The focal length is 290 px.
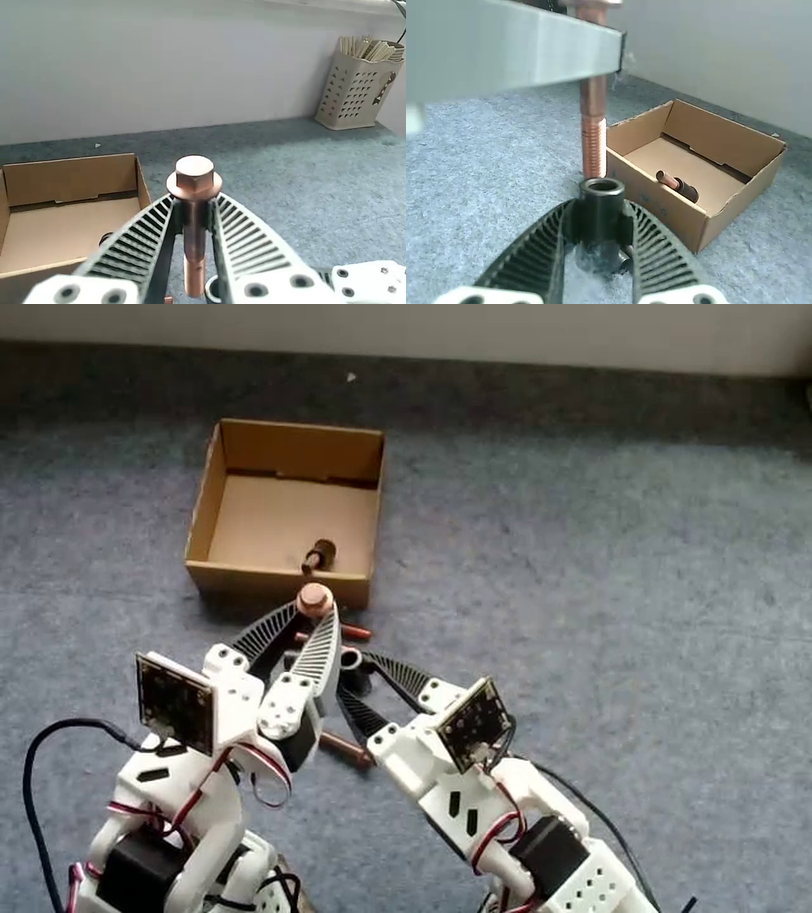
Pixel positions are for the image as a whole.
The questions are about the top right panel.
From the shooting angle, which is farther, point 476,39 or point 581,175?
point 581,175

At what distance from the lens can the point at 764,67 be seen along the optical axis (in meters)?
0.43

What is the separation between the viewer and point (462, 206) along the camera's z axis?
292 mm

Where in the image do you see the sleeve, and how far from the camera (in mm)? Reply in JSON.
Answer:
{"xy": [601, 193], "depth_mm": 106}

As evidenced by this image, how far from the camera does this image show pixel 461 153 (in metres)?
0.37

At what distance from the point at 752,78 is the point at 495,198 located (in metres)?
0.40

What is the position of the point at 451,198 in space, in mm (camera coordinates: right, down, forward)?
(-172, 49, 301)

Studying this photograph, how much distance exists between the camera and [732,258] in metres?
0.25

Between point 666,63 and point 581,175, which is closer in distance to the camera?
point 581,175

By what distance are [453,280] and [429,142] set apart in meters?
0.24

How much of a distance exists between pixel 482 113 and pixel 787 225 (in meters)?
0.44

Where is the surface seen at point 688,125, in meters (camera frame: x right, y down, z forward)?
(0.095, -0.035, 0.374)

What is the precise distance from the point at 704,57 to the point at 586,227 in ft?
1.49

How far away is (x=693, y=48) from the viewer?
0.50m

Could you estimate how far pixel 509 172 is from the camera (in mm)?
338

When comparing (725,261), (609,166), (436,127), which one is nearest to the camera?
(725,261)

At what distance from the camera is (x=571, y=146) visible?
38.8cm

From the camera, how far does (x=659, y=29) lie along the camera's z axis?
0.53m
